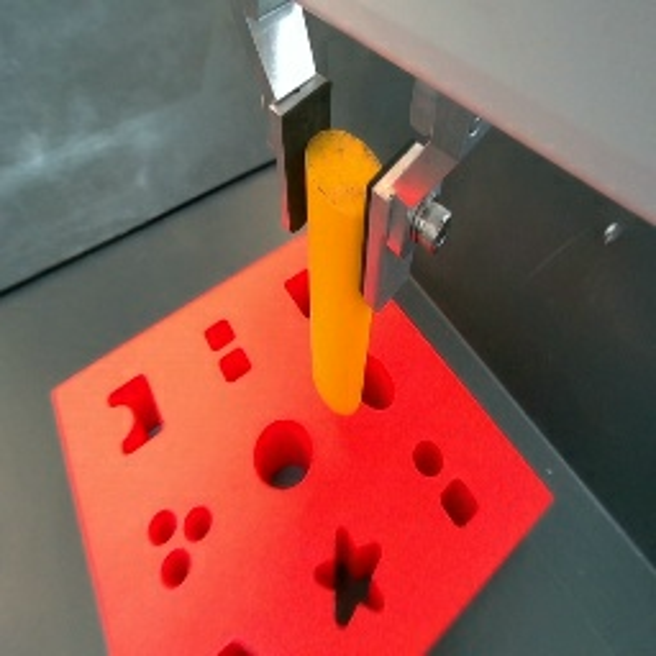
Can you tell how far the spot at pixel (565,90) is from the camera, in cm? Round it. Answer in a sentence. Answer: The spot at pixel (565,90) sits 6 cm from the camera.
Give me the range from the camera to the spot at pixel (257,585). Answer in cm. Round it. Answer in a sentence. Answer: The spot at pixel (257,585) is at a depth of 21 cm.
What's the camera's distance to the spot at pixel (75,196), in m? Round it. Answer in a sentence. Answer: The estimated depth of the spot at pixel (75,196) from the camera is 0.40 m.
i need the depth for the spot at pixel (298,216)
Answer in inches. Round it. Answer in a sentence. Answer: The z-distance from the camera to the spot at pixel (298,216) is 6 in.
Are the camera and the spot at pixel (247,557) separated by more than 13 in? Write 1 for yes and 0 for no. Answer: 0
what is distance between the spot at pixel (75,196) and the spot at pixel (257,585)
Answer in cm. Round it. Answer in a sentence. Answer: As the crow flies, the spot at pixel (75,196) to the spot at pixel (257,585) is 35 cm.
